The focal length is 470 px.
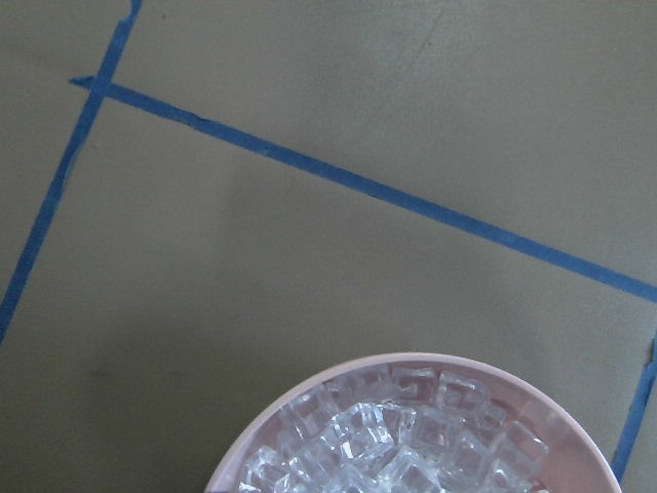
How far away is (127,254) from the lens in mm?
304

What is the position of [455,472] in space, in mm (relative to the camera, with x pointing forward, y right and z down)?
(251, 66, 121)

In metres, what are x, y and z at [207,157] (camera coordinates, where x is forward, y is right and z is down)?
(0.308, -0.079, -0.057)

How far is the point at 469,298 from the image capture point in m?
0.312

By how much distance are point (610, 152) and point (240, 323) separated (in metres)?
0.271

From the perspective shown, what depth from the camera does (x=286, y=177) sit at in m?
0.310

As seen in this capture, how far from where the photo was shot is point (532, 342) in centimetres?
31.3

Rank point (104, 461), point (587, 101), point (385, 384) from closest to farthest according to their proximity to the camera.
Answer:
point (385, 384), point (104, 461), point (587, 101)

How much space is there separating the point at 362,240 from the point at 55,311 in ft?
0.659

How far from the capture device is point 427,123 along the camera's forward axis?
0.315m

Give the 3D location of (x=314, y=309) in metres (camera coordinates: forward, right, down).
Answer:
(0.308, -0.010, 0.042)

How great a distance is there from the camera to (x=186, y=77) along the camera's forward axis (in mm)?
309

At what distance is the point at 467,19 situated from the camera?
1.044 ft

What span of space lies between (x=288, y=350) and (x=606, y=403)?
0.699 ft

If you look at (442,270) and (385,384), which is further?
(442,270)

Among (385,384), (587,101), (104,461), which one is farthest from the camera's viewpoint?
(587,101)

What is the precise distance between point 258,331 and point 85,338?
0.358 ft

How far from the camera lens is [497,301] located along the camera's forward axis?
1.027ft

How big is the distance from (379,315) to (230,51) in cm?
19.8

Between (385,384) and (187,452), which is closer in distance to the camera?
(385,384)

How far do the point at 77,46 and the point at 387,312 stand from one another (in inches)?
10.44

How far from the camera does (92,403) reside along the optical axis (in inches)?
11.82

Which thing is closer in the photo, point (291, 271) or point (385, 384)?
point (385, 384)
